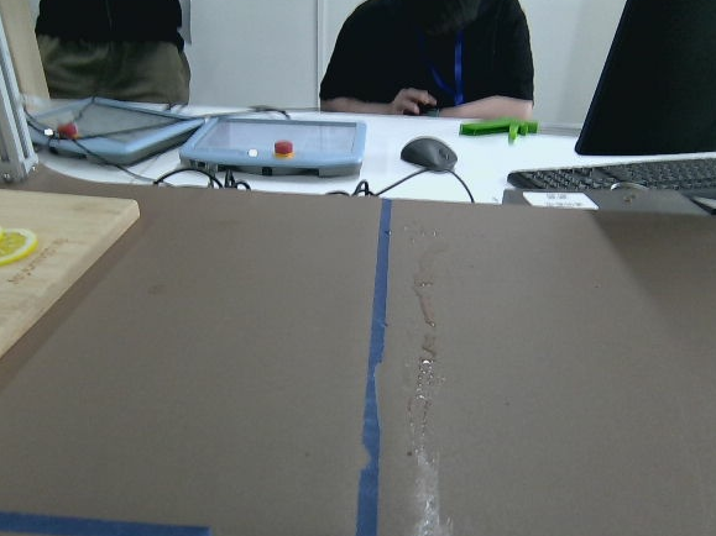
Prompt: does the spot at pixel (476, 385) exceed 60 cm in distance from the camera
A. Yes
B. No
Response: B

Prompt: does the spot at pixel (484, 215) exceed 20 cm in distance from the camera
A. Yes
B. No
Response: A

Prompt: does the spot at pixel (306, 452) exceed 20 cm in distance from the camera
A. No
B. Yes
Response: B

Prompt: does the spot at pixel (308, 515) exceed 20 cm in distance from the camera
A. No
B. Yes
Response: B

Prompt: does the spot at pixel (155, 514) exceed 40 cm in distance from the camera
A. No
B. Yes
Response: A

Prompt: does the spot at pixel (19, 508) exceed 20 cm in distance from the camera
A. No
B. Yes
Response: B

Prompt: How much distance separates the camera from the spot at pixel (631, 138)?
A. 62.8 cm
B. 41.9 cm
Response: A

